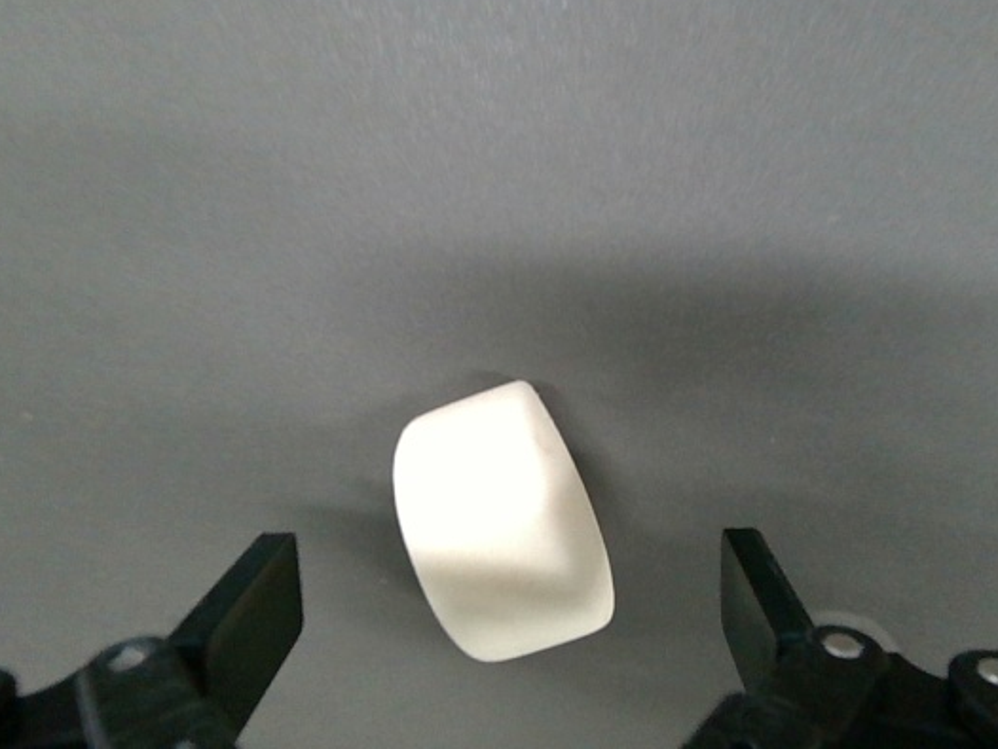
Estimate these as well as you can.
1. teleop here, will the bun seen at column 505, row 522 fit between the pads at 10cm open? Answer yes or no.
Yes.
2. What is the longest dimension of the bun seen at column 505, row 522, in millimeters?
58mm.
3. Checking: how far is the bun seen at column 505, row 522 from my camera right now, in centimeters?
15.4cm.
